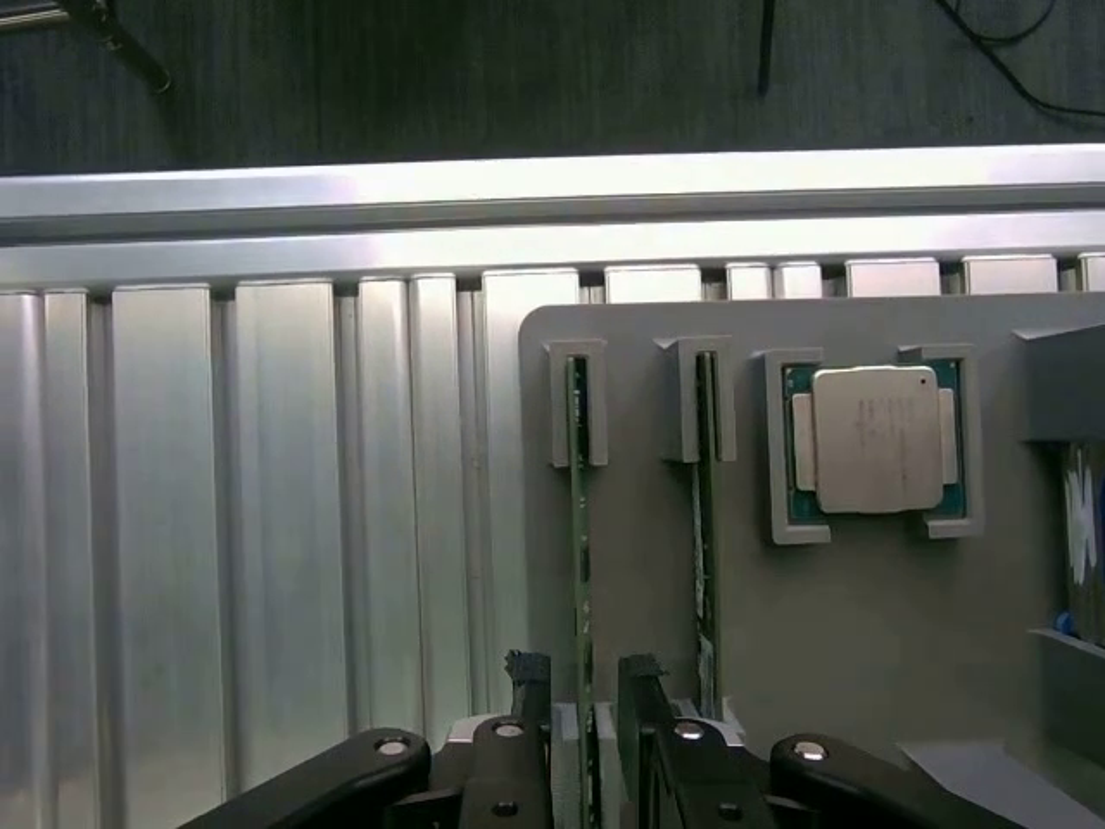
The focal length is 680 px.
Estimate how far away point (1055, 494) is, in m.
0.214
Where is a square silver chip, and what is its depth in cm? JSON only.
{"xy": [876, 413], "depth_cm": 19.9}
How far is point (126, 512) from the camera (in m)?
0.214
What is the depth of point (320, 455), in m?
0.217
